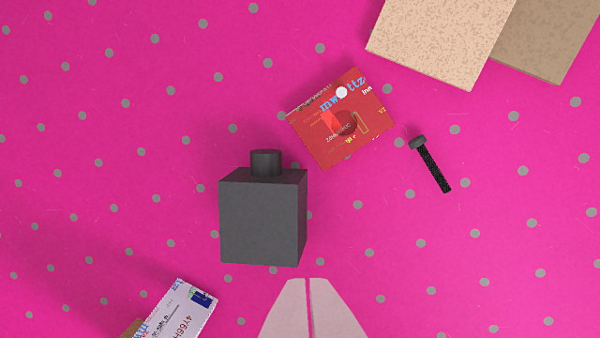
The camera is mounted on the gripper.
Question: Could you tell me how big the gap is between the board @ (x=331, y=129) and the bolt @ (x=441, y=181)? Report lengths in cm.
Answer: About 2 centimeters

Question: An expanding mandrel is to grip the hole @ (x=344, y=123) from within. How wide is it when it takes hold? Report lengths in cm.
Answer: About 2 centimeters

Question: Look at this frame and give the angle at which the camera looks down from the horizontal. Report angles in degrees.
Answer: About 76 degrees

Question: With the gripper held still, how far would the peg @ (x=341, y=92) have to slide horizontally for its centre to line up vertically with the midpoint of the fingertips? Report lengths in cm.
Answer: About 3 centimeters

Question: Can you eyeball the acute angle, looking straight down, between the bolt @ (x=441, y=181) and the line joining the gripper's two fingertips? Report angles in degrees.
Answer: About 57 degrees

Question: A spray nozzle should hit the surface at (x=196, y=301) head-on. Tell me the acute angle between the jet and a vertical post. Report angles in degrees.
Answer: About 72 degrees

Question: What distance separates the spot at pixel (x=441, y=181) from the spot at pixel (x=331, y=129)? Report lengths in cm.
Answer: About 10 centimeters

